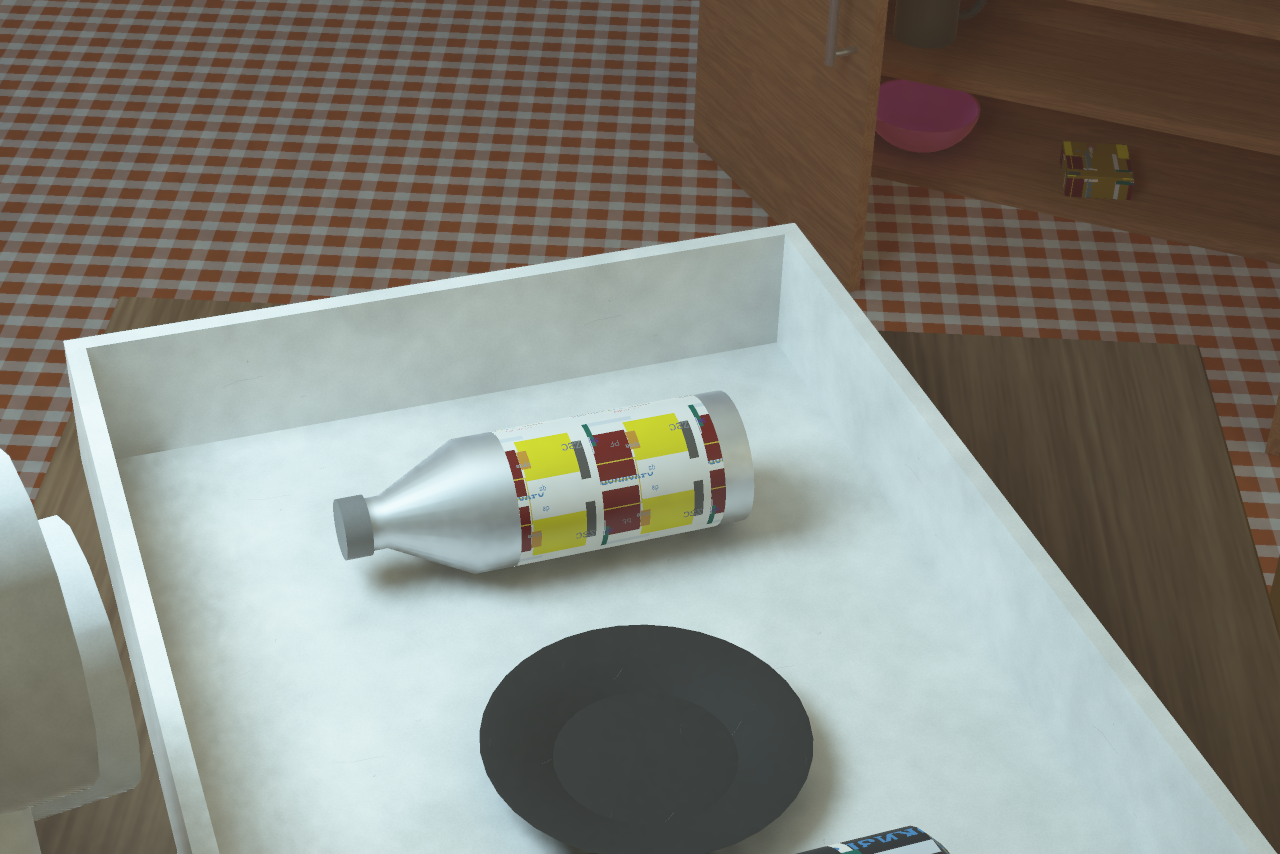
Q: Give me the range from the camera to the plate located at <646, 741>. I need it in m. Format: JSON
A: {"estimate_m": 1.015}
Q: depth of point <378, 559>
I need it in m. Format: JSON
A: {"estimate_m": 1.119}
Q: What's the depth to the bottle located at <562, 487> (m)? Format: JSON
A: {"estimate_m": 1.080}
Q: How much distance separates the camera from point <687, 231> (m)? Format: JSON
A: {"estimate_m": 2.549}
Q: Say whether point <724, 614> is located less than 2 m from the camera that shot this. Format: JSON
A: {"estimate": true}
